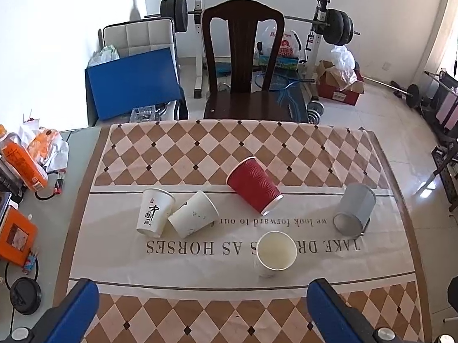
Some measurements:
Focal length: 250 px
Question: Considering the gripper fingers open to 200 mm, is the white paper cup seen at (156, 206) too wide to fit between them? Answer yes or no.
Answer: no

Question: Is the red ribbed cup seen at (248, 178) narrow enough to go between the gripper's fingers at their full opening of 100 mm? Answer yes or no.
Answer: yes

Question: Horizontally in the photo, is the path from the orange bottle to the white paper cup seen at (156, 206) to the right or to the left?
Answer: right

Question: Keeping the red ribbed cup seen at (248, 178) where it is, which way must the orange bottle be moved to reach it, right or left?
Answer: right

